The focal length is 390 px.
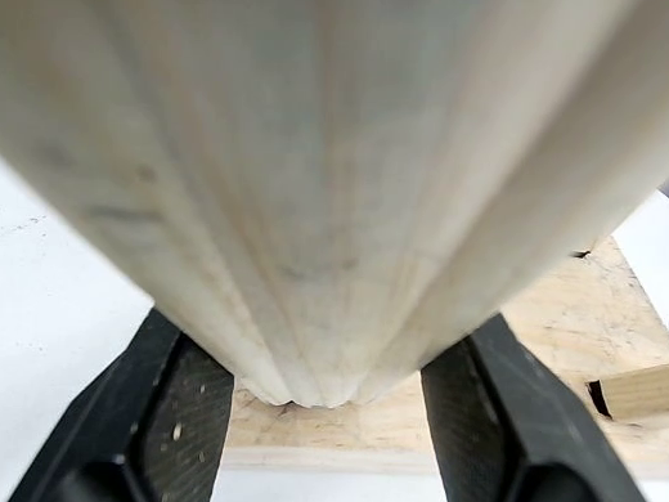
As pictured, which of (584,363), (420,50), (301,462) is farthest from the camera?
(584,363)

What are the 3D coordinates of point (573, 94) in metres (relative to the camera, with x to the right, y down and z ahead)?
(0.028, -0.018, 0.046)

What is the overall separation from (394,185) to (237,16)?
1.02 inches

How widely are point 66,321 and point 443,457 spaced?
137 millimetres

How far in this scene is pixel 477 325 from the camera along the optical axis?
66 mm

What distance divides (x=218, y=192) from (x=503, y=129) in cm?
3.6

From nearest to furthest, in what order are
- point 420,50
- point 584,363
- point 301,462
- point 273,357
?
1. point 420,50
2. point 273,357
3. point 301,462
4. point 584,363

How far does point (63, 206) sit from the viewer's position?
0.169ft

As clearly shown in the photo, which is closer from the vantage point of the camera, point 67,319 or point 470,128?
point 470,128

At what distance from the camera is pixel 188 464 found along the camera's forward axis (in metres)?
0.064

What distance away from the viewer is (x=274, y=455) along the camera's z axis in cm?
11.5

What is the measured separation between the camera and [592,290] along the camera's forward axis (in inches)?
7.72

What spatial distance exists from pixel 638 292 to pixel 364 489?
178 millimetres

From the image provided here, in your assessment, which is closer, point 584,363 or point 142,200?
point 142,200

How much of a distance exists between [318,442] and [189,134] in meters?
0.099

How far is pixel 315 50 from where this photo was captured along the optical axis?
0.143 feet

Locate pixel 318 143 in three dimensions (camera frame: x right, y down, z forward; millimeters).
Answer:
(-2, -13, 47)

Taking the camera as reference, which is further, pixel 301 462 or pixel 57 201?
pixel 301 462

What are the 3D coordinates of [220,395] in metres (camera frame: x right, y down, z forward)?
(-0.022, 0.028, 0.076)

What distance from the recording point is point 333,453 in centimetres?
11.7

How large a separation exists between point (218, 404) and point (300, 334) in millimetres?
25

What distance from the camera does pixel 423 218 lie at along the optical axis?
0.175ft

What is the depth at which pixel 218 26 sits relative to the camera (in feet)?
0.141
